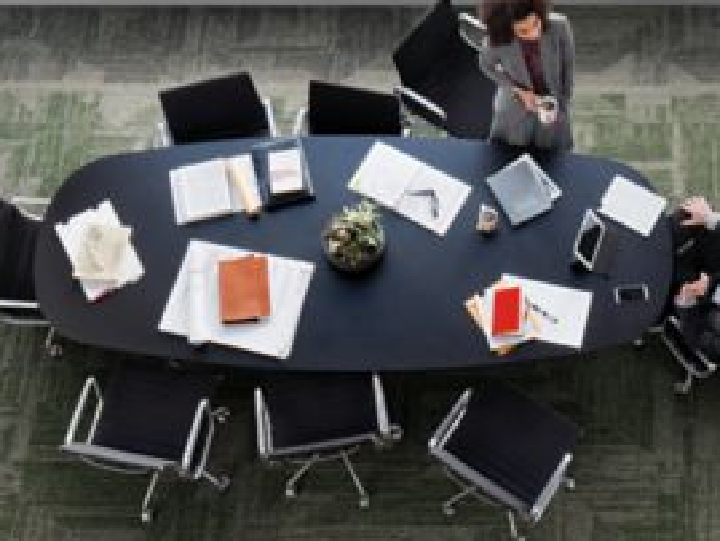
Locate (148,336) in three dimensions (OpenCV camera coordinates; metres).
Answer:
(-0.76, 0.24, 4.73)

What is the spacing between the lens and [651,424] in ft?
17.3

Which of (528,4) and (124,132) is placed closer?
(528,4)

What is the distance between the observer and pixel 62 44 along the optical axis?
20.8 ft

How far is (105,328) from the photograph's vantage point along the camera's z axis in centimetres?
476

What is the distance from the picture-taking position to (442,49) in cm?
548

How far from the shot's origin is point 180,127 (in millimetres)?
5387

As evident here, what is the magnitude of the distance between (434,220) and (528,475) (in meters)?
1.02

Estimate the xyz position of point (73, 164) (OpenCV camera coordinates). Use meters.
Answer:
(-1.32, -0.49, 6.07)

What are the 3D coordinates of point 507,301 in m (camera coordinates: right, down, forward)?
(0.53, 0.11, 4.59)

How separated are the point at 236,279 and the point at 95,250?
1.81 ft

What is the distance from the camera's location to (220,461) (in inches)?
213

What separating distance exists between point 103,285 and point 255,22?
6.54 ft

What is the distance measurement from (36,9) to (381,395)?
2.92 m

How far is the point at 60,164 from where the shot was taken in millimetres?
6083

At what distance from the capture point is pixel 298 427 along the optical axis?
4849mm

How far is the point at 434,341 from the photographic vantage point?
457 centimetres

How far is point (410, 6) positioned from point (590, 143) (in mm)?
1138

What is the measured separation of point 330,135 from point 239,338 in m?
1.03

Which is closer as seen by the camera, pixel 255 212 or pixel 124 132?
pixel 255 212

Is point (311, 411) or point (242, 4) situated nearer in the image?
point (311, 411)
